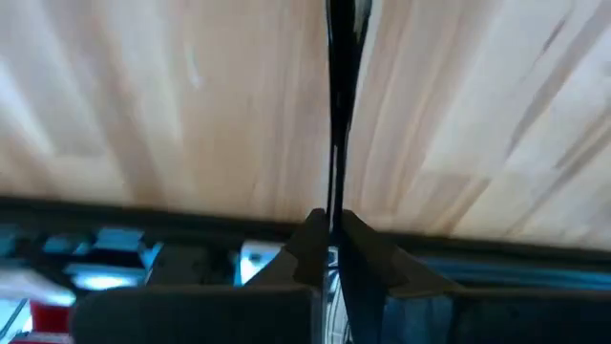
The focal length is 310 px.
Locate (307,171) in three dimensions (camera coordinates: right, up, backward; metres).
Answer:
(0.002, 0.000, -0.177)

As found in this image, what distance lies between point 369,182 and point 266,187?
61 mm

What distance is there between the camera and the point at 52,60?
0.136 m

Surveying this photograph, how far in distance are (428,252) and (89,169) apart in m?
0.222

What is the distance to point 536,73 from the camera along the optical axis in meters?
0.132

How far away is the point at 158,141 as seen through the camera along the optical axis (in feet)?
0.543

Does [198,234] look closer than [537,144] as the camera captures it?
No

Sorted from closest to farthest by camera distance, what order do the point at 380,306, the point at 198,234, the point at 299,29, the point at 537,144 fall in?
the point at 380,306, the point at 299,29, the point at 537,144, the point at 198,234

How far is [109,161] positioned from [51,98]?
42mm

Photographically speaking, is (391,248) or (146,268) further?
(146,268)

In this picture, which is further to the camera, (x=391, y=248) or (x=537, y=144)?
(x=537, y=144)

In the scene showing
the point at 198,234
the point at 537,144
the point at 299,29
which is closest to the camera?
the point at 299,29

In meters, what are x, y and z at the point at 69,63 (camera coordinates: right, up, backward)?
(-0.104, 0.047, -0.136)

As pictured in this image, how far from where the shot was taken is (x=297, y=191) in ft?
0.619

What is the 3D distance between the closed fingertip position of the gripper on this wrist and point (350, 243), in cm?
2.8

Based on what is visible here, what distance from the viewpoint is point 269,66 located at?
13.5 cm

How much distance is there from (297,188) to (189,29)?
0.102m

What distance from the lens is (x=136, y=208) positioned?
20.6cm

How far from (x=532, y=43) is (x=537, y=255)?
0.166 metres

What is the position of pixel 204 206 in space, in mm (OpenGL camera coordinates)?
(-64, -24, -203)

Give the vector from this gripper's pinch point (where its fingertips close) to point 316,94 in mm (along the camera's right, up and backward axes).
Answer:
(-5, 54, -34)

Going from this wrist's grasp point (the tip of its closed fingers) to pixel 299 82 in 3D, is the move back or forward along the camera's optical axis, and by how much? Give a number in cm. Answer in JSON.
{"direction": "forward", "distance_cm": 3.0}

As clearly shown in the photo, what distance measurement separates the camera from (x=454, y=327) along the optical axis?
0.038 m

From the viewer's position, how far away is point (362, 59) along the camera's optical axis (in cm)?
13.1

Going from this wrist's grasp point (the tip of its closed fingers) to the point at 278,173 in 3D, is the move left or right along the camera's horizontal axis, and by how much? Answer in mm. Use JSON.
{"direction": "left", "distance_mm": 25}

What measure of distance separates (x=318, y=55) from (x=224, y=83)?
0.145 ft

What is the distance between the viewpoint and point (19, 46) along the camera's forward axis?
0.433 feet
